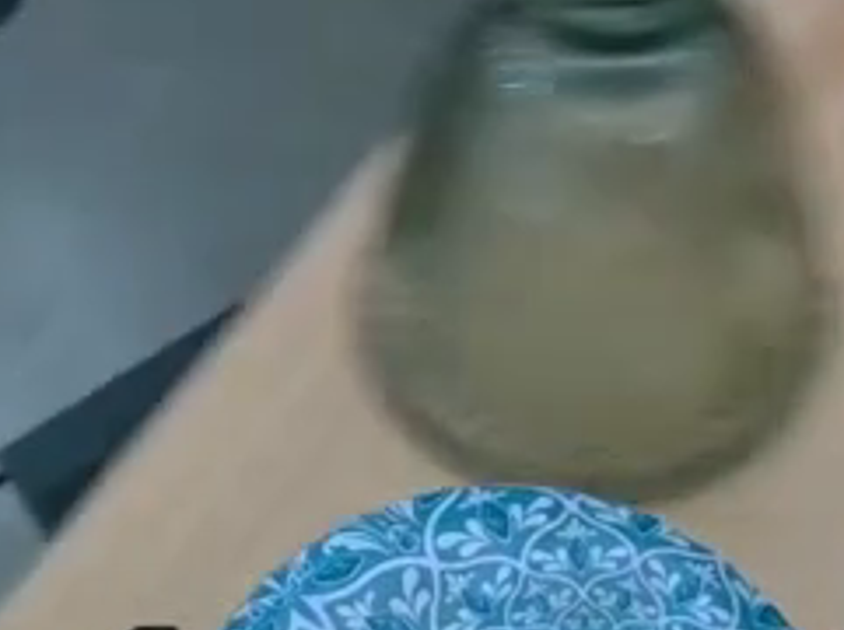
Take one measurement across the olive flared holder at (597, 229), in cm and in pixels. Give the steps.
Real size ≈ 5.2 cm
Opposite edges: (400, 171), (800, 171)
Size in the image = 800 − 400 = 400 px
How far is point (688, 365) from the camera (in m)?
0.142
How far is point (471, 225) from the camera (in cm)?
13.6
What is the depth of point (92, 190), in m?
1.493
